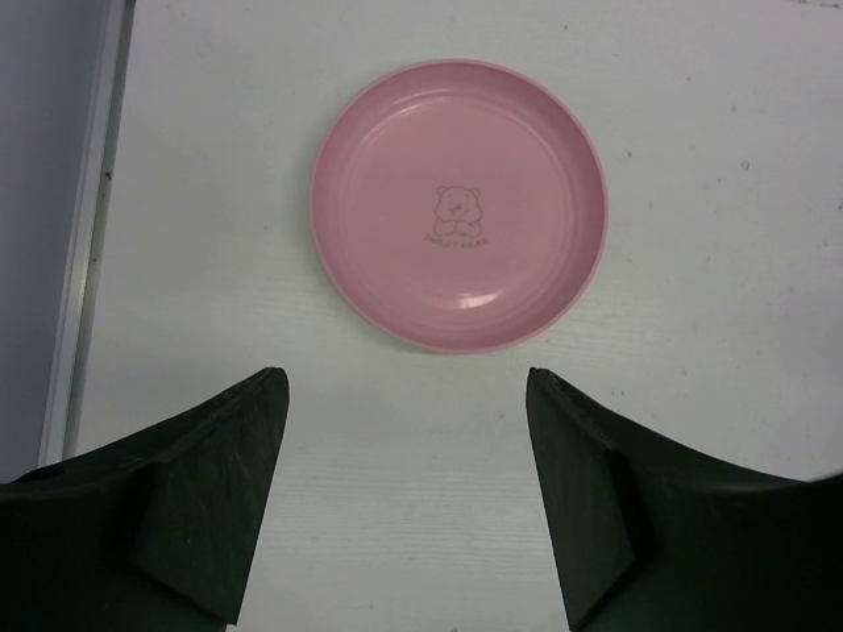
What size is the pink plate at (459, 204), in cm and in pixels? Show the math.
Physical span ≈ 19.9 cm
Edge pixels: (326, 139), (592, 273)
Span in pixels = √((592 - 326)² + (273 - 139)²) = 298 px
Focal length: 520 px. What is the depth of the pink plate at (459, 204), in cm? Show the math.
Distance from the camera = focal length · physical span / span in pixels = 520 · 19.9 / 298 = 34.7 cm
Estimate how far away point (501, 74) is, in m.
0.350
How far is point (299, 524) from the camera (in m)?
0.347
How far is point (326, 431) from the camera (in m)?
0.352
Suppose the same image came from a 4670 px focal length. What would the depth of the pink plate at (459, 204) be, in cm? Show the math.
Distance from the camera = focal length · physical span / span in pixels = 4670 · 19.9 / 298 = 311.9 cm
